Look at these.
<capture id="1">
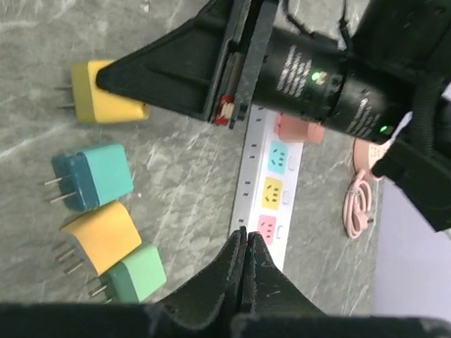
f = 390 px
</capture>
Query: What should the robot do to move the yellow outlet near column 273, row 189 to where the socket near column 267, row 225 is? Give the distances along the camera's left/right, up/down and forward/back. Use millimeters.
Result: left by 7 millimeters / down by 41 millimeters / back by 2 millimeters
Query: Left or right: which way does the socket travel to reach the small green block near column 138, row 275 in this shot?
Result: left
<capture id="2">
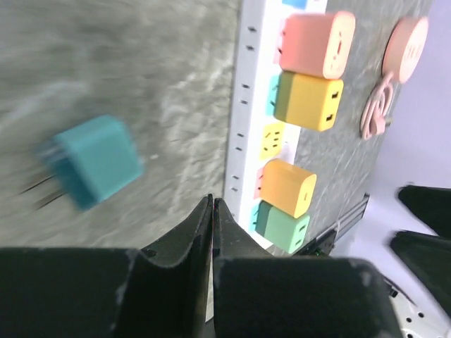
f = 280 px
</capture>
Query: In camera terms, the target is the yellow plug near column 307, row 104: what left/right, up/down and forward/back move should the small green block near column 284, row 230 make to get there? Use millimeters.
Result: right by 7 millimeters / up by 110 millimeters / back by 51 millimeters
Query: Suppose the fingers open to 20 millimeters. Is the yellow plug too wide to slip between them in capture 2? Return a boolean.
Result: true
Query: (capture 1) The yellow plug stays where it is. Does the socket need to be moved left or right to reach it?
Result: left
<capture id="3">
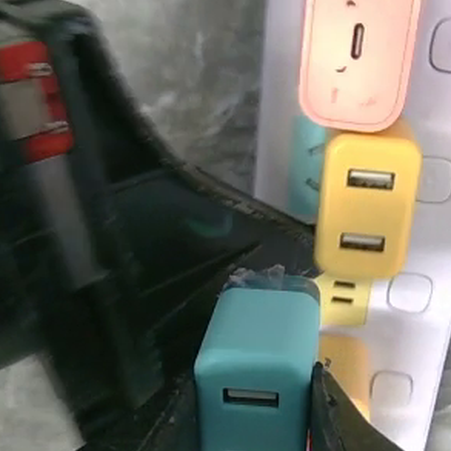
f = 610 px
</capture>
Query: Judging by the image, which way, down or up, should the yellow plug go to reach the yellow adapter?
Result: up
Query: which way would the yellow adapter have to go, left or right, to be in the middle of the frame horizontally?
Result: left
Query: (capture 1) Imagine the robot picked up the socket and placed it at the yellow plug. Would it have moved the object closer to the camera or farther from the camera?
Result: closer
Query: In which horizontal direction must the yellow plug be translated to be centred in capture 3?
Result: left
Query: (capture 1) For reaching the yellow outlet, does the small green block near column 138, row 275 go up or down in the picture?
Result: up
